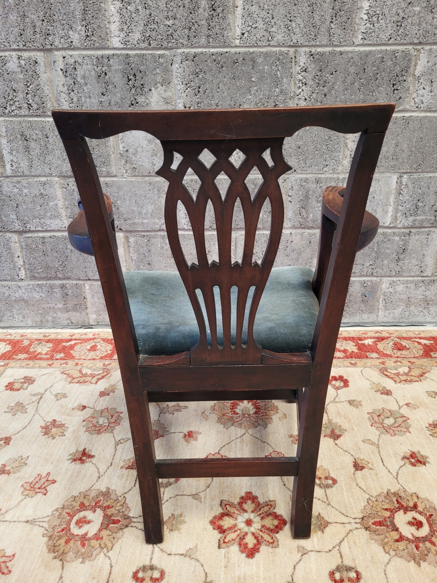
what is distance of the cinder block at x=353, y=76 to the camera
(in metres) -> 1.994 m.
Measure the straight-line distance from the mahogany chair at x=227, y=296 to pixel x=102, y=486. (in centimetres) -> 74.0 cm.
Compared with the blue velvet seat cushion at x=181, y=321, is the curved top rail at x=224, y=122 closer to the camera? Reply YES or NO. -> YES.
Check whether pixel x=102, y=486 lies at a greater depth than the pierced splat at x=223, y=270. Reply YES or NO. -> YES.
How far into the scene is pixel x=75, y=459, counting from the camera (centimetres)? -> 163.5 cm.
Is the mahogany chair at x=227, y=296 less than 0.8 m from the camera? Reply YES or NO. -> NO.
